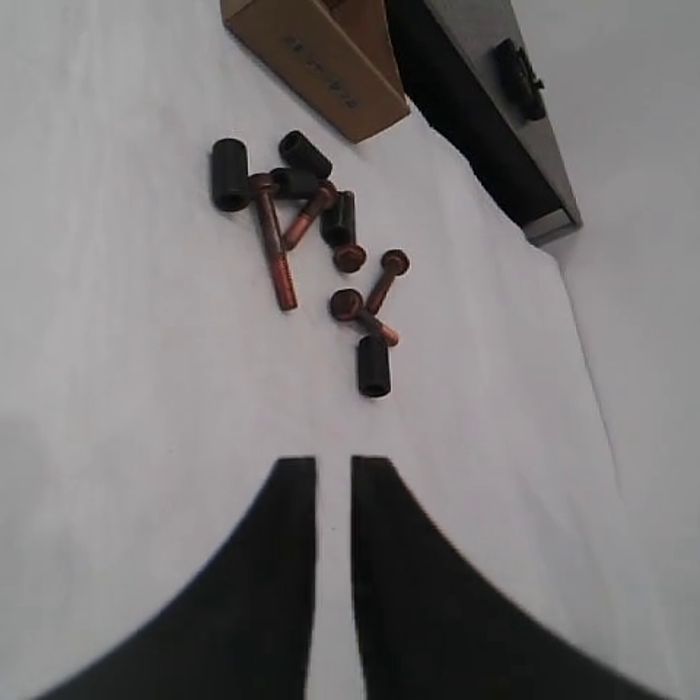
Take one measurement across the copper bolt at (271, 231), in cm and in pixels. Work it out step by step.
Actual span ≈ 7.4 cm
Edge pixels: (259, 173), (289, 310)
Span in pixels = √((289 − 259)² + (310 − 173)²) = 140 px
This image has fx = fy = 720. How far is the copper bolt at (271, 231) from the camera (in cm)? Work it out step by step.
Distance = focal length × actual span / span in pixels = 720 × 7.4 / 140 = 38.1 cm
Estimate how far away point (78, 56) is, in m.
0.315
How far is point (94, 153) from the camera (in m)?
0.301
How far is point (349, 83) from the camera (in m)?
0.483
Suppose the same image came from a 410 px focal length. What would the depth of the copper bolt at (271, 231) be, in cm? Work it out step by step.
Distance = focal length × actual span / span in pixels = 410 × 7.4 / 140 = 21.7 cm
